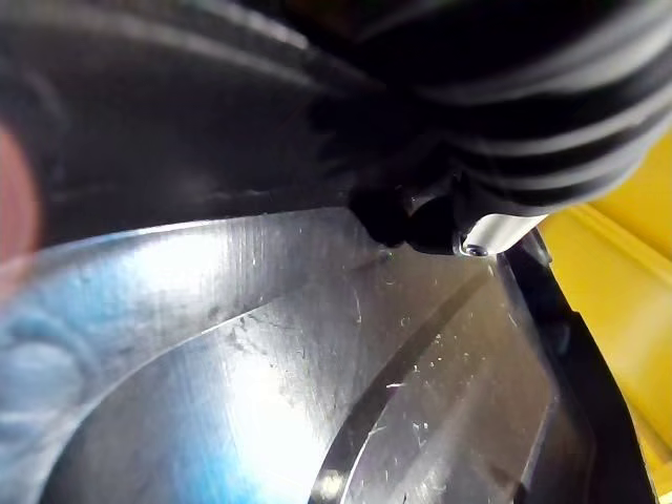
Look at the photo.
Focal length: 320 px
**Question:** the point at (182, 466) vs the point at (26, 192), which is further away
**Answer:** the point at (182, 466)

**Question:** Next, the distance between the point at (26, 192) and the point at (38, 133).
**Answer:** roughly 1.2 centimetres

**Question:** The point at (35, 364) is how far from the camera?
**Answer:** roughly 6.8 centimetres

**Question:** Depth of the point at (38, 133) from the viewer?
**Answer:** roughly 6.5 centimetres

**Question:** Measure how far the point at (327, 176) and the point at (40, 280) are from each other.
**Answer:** roughly 8.4 centimetres

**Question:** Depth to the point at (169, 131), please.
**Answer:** roughly 8.3 centimetres

